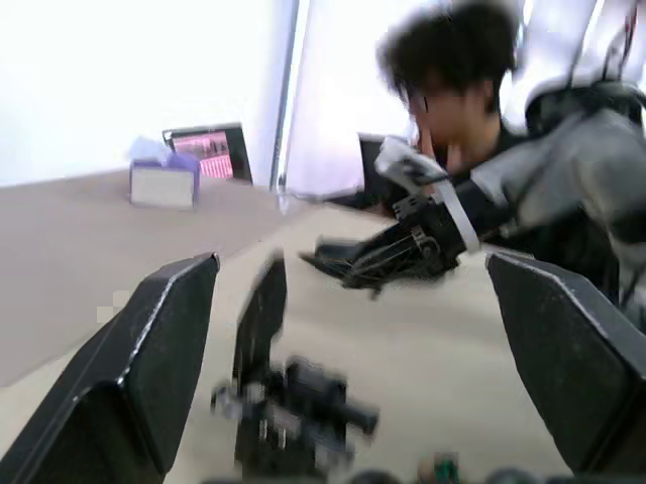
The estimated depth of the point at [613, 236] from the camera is 31.4 cm.
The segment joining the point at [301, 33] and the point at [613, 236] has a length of 132.4 cm.
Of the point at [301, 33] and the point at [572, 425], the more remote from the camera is the point at [301, 33].
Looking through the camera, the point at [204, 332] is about 9.0 cm away.
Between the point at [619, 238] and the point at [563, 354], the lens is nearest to the point at [563, 354].
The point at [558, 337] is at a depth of 7.3 cm.
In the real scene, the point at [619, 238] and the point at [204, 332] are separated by 34.1 cm, point to point.
